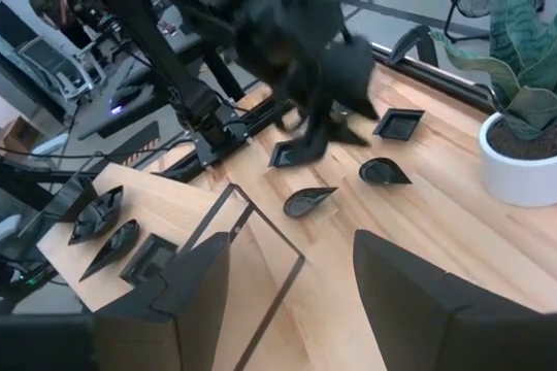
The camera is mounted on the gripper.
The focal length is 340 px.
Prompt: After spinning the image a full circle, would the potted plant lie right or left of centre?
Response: Right

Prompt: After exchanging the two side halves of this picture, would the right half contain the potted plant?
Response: No

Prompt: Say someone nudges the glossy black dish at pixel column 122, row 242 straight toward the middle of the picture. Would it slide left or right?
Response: Right

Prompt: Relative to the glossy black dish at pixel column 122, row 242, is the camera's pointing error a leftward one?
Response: No

